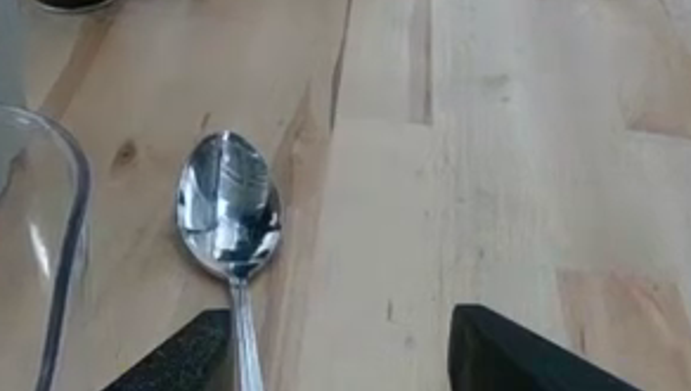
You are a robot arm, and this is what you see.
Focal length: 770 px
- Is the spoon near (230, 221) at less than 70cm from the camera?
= Yes.
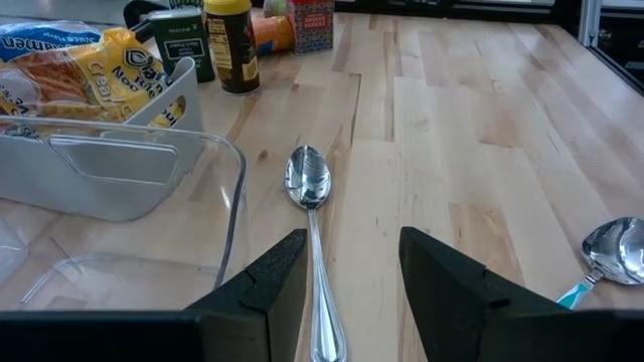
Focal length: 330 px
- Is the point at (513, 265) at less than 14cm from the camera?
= No.
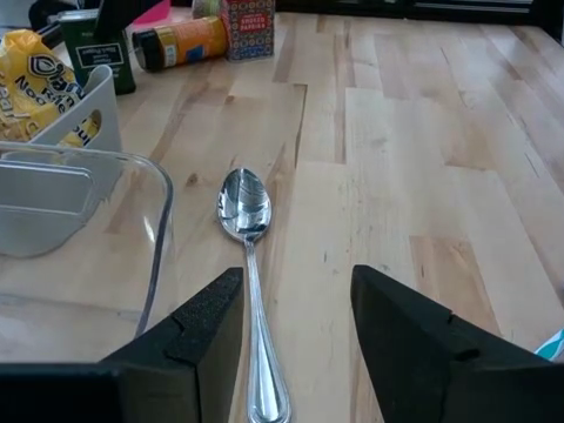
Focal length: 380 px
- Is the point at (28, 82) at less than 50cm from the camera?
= Yes.
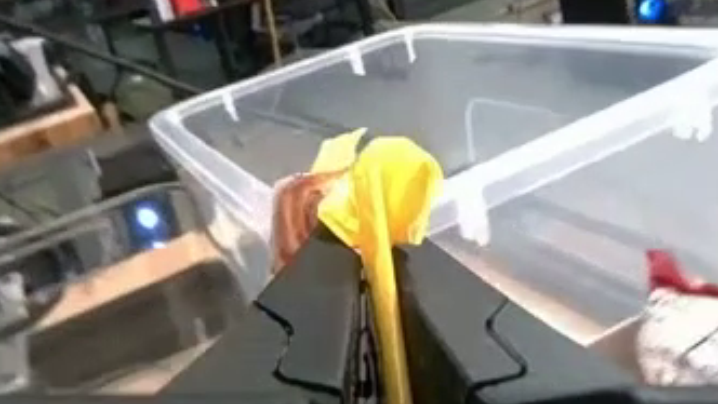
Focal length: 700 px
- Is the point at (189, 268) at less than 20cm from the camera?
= No.
